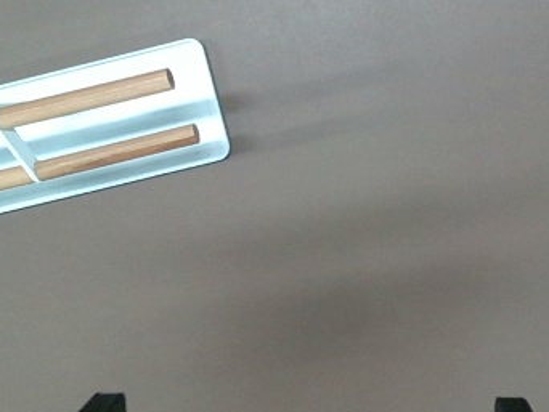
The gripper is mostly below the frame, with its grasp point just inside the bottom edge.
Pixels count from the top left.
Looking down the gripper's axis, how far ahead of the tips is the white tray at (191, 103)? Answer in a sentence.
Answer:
The axial distance from the jaws to the white tray at (191, 103) is 14.8 in.
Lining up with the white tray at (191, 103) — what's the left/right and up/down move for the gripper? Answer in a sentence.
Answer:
In the plane perpendicular to the gripper's axis, the tool must move to align with the white tray at (191, 103) by 5.0 in to the left and 3.5 in up.
